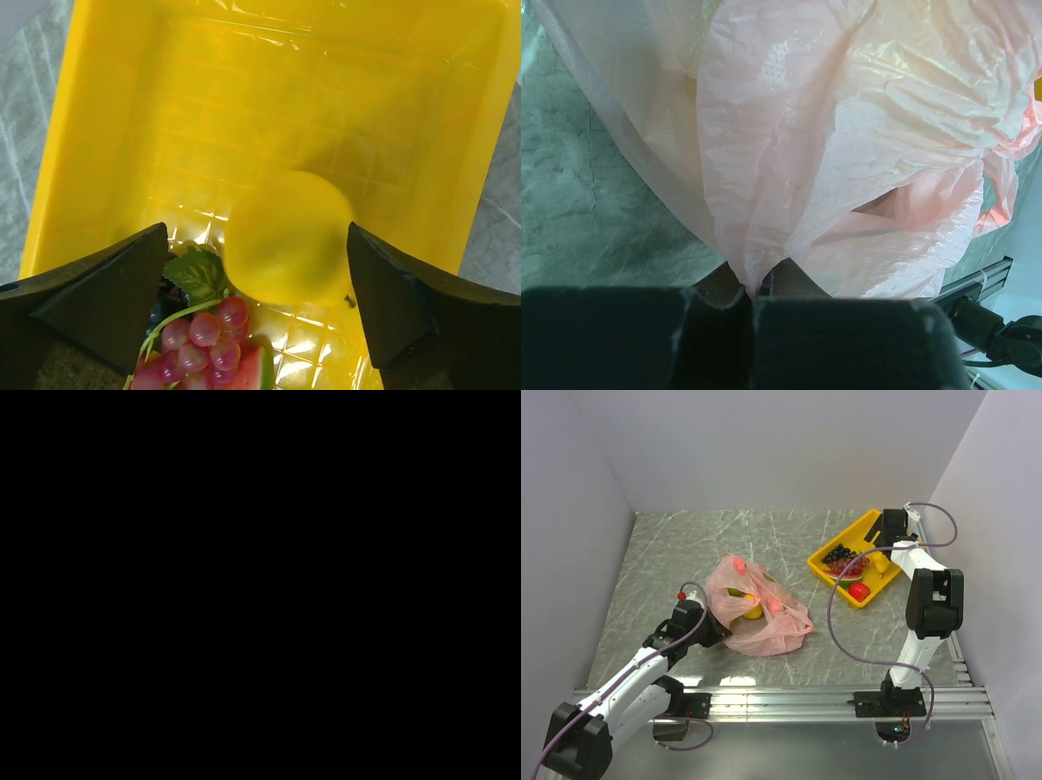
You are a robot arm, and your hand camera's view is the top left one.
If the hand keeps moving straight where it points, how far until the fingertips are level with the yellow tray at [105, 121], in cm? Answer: 9.7
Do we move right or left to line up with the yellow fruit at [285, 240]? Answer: right
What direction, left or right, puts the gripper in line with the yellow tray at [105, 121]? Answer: left
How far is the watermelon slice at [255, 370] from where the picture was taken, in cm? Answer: 21.7
